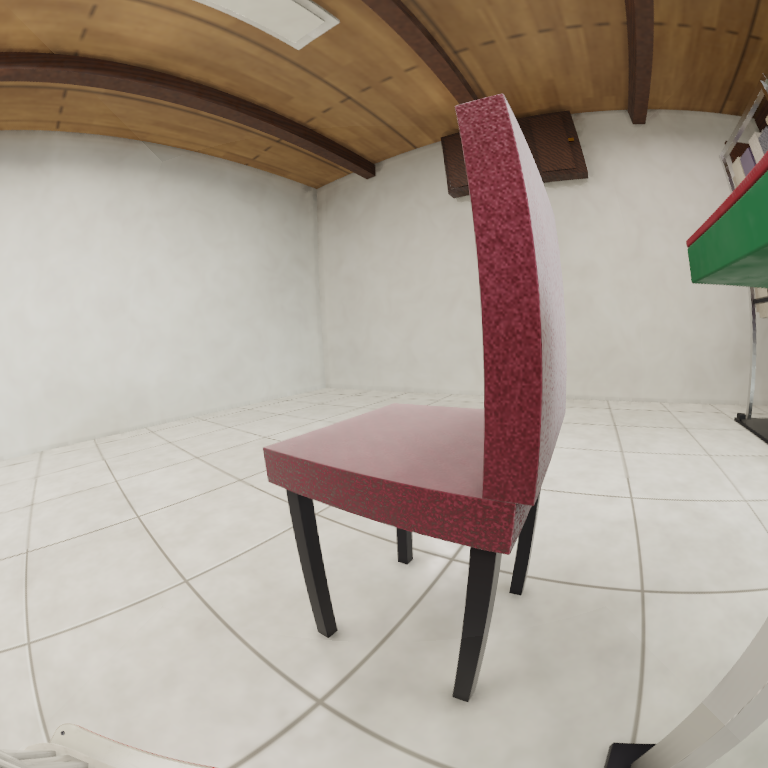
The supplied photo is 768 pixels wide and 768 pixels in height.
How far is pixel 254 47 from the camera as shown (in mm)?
1521

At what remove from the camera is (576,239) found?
109.01 inches

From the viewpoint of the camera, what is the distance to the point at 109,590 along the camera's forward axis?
628mm

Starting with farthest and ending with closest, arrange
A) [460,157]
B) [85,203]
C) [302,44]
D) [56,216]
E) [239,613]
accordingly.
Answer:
[460,157] > [85,203] > [56,216] > [302,44] > [239,613]

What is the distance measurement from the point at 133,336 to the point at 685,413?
17.372 feet

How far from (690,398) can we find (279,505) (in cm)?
368.8

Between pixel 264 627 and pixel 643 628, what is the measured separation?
0.942 meters

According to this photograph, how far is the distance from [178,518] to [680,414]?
3574mm

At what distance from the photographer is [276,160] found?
11.667ft

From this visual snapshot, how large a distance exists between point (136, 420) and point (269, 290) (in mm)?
2370

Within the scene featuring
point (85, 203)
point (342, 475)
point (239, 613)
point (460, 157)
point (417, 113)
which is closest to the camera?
point (342, 475)

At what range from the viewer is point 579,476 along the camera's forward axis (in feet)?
4.442

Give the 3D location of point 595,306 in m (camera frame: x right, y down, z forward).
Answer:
(2.137, -0.783, 2.788)

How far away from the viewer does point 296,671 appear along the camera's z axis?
1.657 ft

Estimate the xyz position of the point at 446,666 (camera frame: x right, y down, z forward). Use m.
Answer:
(0.134, 0.606, 0.514)

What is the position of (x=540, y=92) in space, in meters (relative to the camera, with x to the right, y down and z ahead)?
(1.613, -3.004, 2.162)

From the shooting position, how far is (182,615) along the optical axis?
0.621 m

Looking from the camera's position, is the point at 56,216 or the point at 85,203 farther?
the point at 85,203

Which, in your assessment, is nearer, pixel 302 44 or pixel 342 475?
pixel 342 475

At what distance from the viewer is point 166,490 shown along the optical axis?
4.630 feet

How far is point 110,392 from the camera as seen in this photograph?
2.470m

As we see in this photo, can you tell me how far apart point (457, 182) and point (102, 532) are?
4190 millimetres

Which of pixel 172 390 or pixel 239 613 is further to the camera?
pixel 172 390
